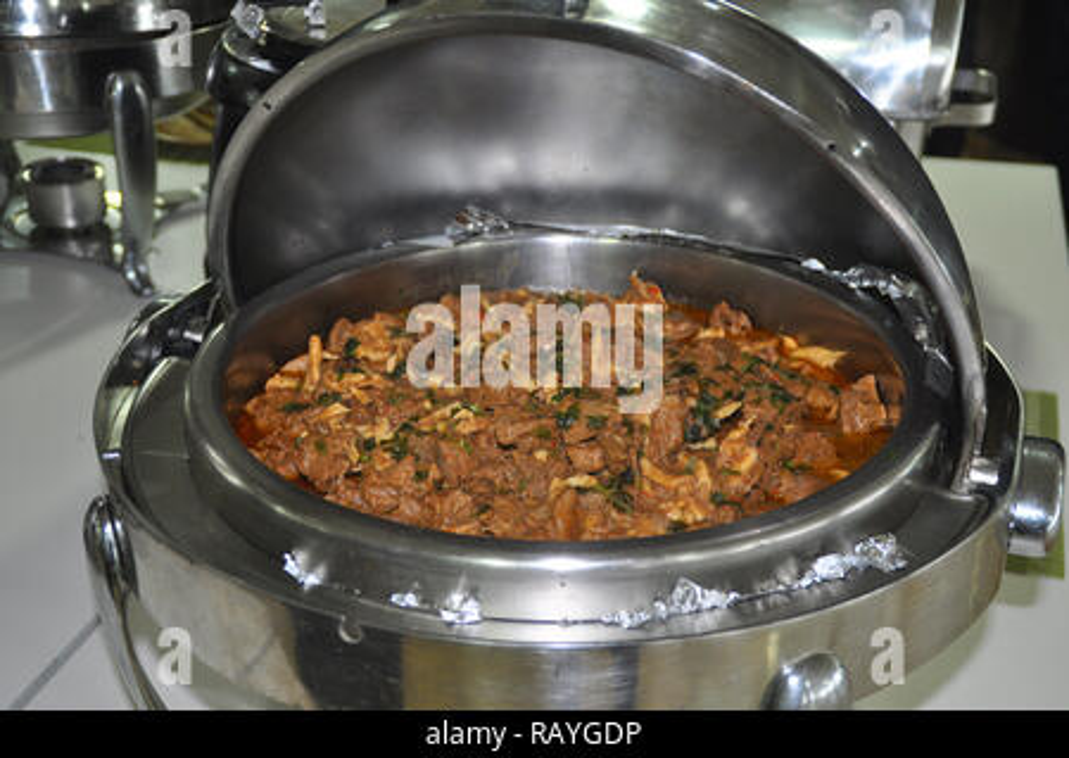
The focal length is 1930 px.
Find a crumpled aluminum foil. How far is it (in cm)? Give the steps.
Pixel: (725, 599)
Endpoints: (604, 623), (903, 552)
Span in pixels = sqrt((903 - 604)**2 + (623 - 552)**2) = 307 px
Actual span ~ 15.0 cm
Distance = focal length * actual span / span in pixels = 1930 * 15.0 / 307 = 94.3 cm
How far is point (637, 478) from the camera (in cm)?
103.5
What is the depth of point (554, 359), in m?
1.15
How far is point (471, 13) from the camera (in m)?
0.95
